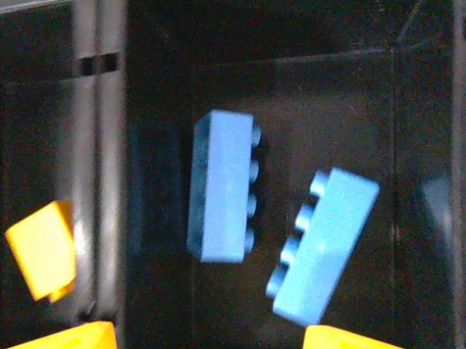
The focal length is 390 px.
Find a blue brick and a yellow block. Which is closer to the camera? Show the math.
Blue brick: at (313, 260), depth ≈ 15.7 cm
Yellow block: at (41, 238), depth ≈ 19.1 cm
Compare the depths: 15.7 < 19.1
Closer to the camera: blue brick
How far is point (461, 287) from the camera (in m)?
0.105
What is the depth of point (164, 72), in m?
0.164
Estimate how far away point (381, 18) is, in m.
0.150
